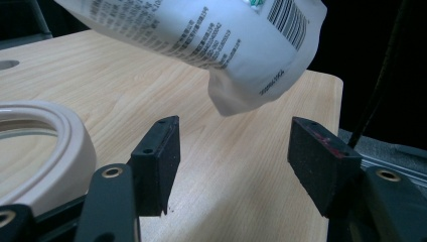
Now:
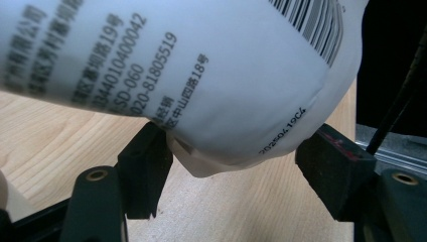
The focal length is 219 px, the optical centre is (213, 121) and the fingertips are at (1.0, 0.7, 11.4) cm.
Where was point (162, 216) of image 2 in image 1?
[173, 213]
